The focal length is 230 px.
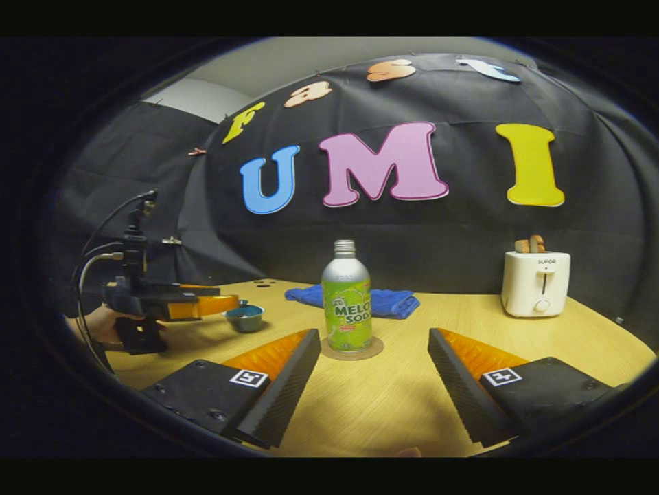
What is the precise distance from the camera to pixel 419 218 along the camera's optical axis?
1.743ft

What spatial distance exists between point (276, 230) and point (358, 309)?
60.1 cm

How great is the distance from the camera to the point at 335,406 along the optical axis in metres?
0.162

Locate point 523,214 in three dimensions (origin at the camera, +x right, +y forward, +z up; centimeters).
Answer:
(47.0, 37.7, 9.9)

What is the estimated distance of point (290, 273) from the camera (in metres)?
0.800

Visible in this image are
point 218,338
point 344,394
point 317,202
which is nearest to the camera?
point 344,394

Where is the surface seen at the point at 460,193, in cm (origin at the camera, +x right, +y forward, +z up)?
(32.1, 46.2, 15.9)

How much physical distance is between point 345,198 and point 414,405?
0.593 meters

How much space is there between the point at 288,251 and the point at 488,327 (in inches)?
26.36

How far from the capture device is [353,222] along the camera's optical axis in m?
0.634

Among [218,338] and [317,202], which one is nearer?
[218,338]

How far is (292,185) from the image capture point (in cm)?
72.0

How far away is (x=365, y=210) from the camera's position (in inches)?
23.92

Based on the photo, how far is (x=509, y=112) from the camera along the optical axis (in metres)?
0.327

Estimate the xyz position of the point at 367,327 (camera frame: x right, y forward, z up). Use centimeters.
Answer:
(4.8, 27.6, -12.4)

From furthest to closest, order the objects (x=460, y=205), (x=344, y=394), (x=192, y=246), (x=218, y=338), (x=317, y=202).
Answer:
(x=192, y=246) > (x=317, y=202) > (x=460, y=205) > (x=218, y=338) > (x=344, y=394)

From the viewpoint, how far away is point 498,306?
1.184 ft

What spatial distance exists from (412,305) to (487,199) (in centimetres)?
35.2

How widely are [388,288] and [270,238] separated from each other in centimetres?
48.3

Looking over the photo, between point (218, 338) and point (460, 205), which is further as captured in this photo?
point (460, 205)

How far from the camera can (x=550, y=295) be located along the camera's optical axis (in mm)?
231

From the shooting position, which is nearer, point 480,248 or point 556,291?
point 556,291

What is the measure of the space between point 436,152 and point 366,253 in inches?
14.93
